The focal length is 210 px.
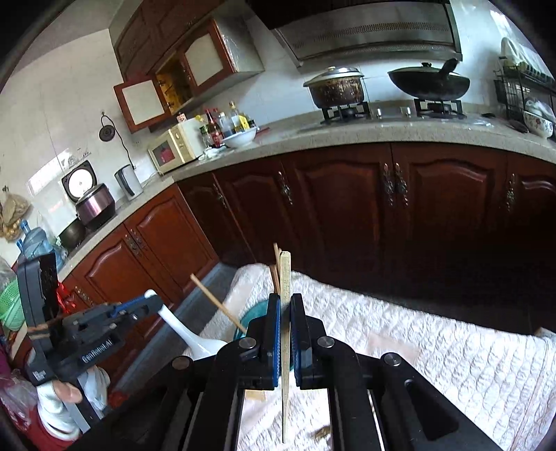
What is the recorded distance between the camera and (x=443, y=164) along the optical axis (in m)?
0.464

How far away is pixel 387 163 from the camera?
56.7 centimetres

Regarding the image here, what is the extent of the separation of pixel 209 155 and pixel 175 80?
882 millimetres

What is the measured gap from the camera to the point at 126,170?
1.057 m

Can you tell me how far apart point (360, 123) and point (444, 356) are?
664 millimetres

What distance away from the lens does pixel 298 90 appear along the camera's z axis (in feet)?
3.289

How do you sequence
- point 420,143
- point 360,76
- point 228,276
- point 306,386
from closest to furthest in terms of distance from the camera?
point 306,386 → point 420,143 → point 360,76 → point 228,276

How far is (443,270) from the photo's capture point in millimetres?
673

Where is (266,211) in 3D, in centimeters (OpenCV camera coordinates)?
(-6.2, -16.3, 98.8)

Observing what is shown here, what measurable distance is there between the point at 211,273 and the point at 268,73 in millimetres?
1446

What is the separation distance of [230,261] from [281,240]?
58.7 cm

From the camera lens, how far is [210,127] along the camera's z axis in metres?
1.148

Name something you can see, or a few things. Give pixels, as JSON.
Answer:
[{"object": "white ceramic spoon", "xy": [194, 338]}]

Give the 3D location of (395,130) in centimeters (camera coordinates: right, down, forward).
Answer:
(32.2, -32.3, 47.1)

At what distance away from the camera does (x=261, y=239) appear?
45.49 inches

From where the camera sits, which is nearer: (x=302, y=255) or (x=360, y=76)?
(x=360, y=76)

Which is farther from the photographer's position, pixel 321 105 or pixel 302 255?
pixel 302 255

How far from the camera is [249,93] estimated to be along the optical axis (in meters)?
1.149
